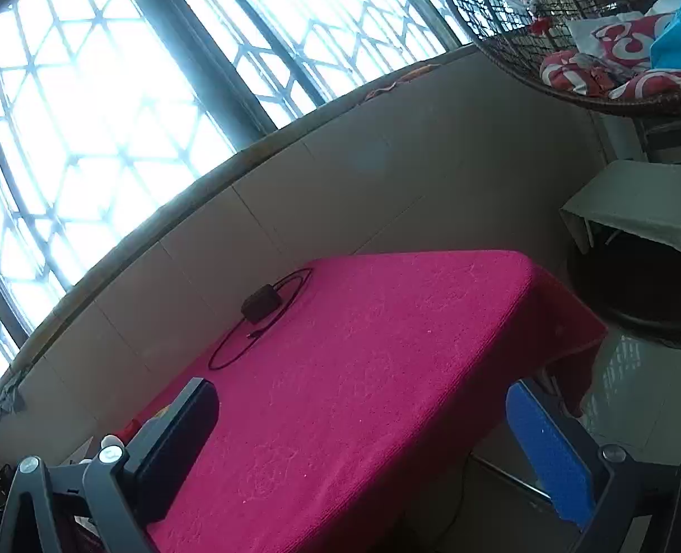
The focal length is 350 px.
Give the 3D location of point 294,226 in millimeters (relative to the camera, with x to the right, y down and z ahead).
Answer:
(-105, -112, 773)

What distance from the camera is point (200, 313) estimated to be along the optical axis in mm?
698

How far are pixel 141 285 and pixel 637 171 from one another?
59.30 inches

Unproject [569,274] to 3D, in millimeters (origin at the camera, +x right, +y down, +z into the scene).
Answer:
(836, -9, 1067)

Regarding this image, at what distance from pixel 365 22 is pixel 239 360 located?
126.1cm

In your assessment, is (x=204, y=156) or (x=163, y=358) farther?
(x=204, y=156)

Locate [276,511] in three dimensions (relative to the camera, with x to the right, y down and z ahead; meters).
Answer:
(-0.047, 0.162, 0.196)

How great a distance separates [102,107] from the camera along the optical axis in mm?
755

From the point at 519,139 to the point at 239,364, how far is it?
3.928 feet

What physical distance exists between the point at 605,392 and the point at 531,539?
0.410 meters

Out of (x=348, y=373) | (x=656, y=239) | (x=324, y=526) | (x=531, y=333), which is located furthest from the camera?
(x=656, y=239)

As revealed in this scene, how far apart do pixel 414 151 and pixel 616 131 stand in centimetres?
126.9

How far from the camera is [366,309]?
37.6 cm

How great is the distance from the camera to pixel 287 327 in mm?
494

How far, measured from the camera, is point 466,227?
38.49 inches

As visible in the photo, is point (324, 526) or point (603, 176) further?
point (603, 176)

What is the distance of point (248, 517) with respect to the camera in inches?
8.02

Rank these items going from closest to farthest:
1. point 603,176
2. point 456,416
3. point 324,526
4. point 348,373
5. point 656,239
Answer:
point 324,526 < point 456,416 < point 348,373 < point 656,239 < point 603,176

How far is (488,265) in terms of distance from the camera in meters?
0.286

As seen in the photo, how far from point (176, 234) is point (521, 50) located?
112.0 centimetres

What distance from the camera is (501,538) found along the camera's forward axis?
490 millimetres

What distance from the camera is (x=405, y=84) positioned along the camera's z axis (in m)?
0.883

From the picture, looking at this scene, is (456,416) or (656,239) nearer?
(456,416)
